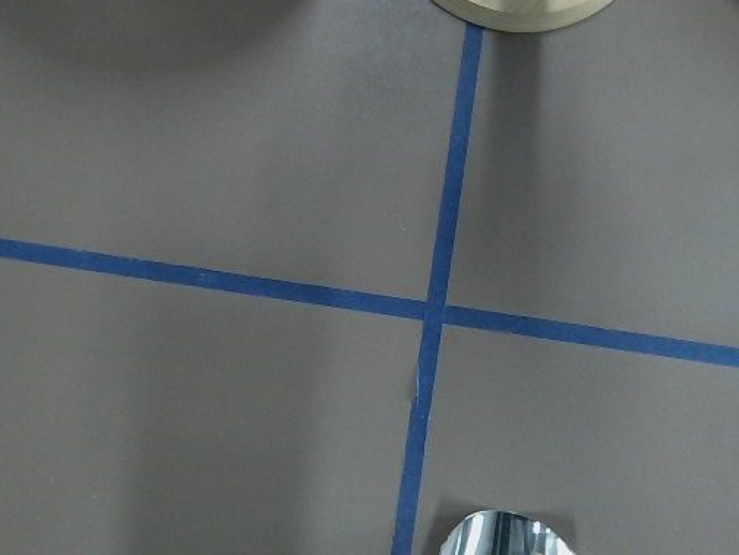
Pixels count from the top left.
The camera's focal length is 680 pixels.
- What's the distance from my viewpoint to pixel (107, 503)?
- Approx. 350 mm.
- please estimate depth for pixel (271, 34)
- Approx. 368 mm.
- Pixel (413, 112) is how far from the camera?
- Approx. 366 mm.
